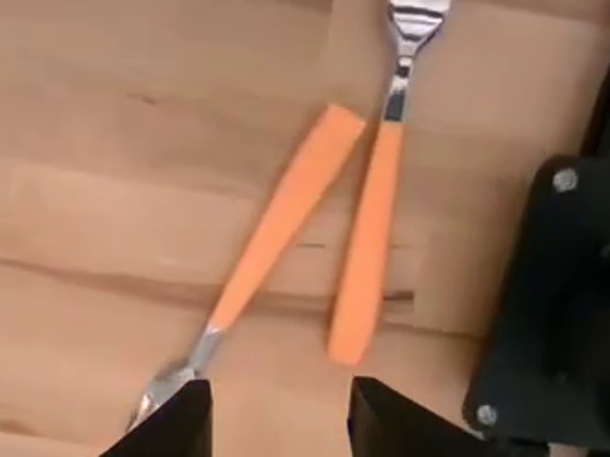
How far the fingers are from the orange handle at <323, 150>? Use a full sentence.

Right now, the orange handle at <323, 150> is 163 mm from the gripper tips.

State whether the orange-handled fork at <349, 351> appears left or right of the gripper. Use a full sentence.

Aligning the TCP with the orange-handled fork at <349, 351> requires a shift to the right.

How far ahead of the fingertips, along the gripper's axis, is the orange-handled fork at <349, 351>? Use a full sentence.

Measured along the approach axis, the fingertips are short of the orange-handled fork at <349, 351> by 154 mm.

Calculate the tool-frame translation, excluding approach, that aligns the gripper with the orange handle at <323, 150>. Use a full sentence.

The gripper should go 28 mm to the right and 26 mm up.

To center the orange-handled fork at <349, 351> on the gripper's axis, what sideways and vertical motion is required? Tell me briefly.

It's 44 mm to the right and 63 mm down.

